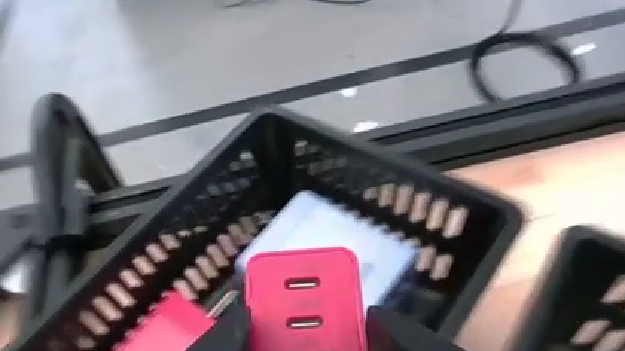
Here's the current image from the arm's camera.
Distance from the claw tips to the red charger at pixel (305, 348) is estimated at 0.010 meters.
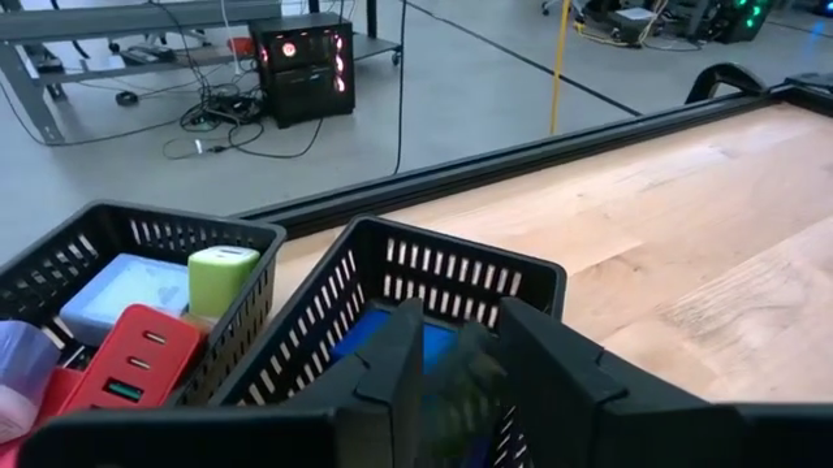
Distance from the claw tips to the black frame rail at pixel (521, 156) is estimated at 0.278 meters.
